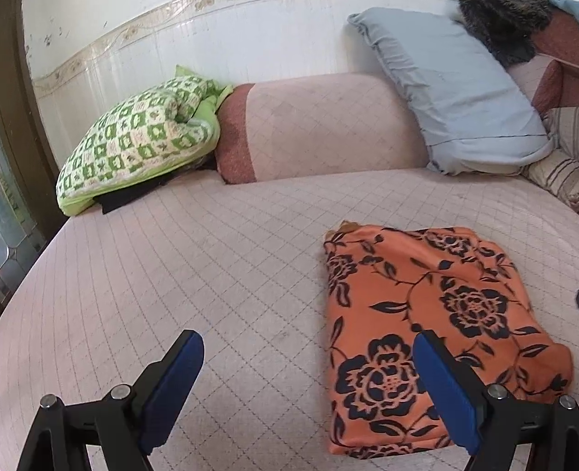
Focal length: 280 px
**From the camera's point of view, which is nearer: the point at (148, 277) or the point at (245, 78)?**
the point at (148, 277)

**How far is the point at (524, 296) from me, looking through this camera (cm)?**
22.7 centimeters

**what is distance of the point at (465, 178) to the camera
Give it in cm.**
55.1 centimeters

